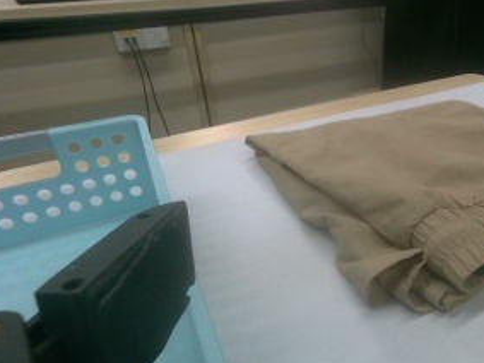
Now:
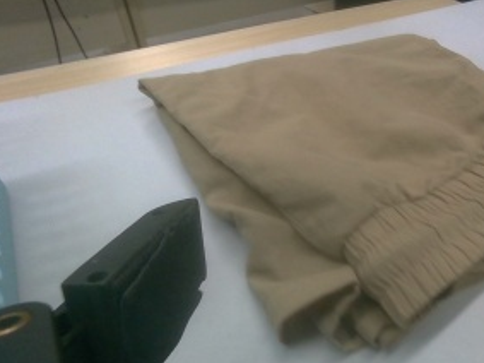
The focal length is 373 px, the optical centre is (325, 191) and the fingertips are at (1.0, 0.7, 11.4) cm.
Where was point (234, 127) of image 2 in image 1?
[321, 164]
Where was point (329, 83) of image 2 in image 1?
[389, 135]
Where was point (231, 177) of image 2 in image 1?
[322, 196]
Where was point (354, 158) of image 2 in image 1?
[414, 183]
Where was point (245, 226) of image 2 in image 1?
[335, 226]
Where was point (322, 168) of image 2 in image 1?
[392, 184]
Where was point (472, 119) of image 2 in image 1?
out of view
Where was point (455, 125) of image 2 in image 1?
out of view
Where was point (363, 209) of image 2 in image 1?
[425, 208]
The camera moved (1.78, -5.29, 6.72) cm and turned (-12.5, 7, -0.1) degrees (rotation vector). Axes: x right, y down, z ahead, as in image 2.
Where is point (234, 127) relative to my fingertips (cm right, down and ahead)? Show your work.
In image 1: (321, 164)
Lens distortion: small
With the camera's turn undone = (321, 164) rotated by (12.5, -7, 0.1) degrees = (274, 79)
Shift in y = 79 - 127 = -48 px
Pixels from centre = 79 - 191 = -112 px
Depth = (focal length × move down - pixels from centre × move ahead) / shift = (373 × (-5.29) - (-112) × 6.72) / (-48) = (-1973.17 - (-752.64)) / (-48) = -1220.53 / (-48) = 25.4 cm
Right of the camera = (x - centre x) × depth / focal length = (234 - 325) × 25.4 / 373 = -6.2 cm
Down from the camera = (y - centre y) × depth / focal length = (127 - 191) × 25.4 / 373 = -4.4 cm
From the fingertips = (right, down, depth) - fingertips = (-6.2, -4.4, 25.4) - (1.0, 0.7, 11.4) = (-7.2, -5.1, 14.0) cm
Between the fingers? no
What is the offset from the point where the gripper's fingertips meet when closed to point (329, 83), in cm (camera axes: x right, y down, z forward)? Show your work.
In image 1: (389, 135)
Lens distortion: small
With the camera's turn undone = (389, 135) rotated by (12.5, -7, 0.1) degrees = (345, 49)
Shift in y = 49 - 83 = -34 px
Pixels from centre = 49 - 191 = -142 px
Depth = (focal length × move down - pixels from centre × move ahead) / shift = (373 × (-5.29) - (-142) × 6.72) / (-34) = (-1973.17 - (-954.24)) / (-34) = -1018.93 / (-34) = 30.0 cm
Right of the camera = (x - centre x) × depth / focal length = (329 - 325) × 30.0 / 373 = 0.3 cm
Down from the camera = (y - centre y) × depth / focal length = (83 - 191) × 30.0 / 373 = -8.7 cm
From the fingertips = (right, down, depth) - fingertips = (0.3, -8.7, 30.0) - (1.0, 0.7, 11.4) = (-0.7, -9.4, 18.6) cm
Between the fingers? no
